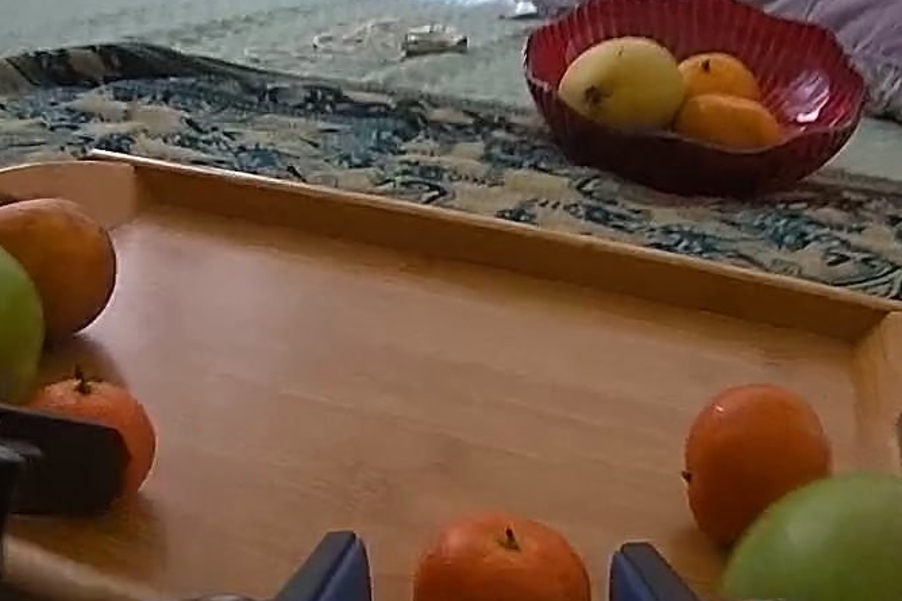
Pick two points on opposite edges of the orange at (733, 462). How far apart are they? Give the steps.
True span: about 3.7 cm
Edge pixels: (687, 496), (812, 407)
Apparent span = sqrt((812 - 687)^2 + (496 - 407)^2) = 153 px
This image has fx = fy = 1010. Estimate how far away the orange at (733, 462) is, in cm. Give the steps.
Distance from the camera = focal length * true span / apparent span = 1010 * 3.7 / 153 = 24.4 cm
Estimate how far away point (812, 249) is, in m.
0.47
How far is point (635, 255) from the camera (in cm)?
37.7
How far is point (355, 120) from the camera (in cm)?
59.8
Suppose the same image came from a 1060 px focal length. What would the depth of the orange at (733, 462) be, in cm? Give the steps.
Distance from the camera = focal length * true span / apparent span = 1060 * 3.7 / 153 = 25.6 cm
